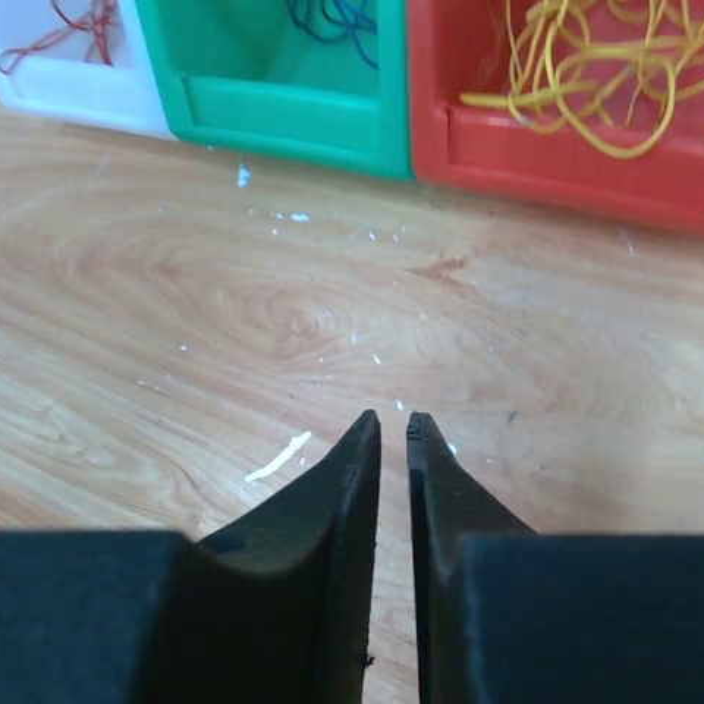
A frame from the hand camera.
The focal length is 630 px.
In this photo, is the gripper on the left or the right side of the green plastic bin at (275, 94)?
Right.
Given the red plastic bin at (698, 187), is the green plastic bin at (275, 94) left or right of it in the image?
Left.
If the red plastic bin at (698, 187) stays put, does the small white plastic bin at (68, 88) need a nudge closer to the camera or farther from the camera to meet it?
Closer.
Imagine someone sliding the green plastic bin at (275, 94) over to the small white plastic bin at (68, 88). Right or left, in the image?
Left.
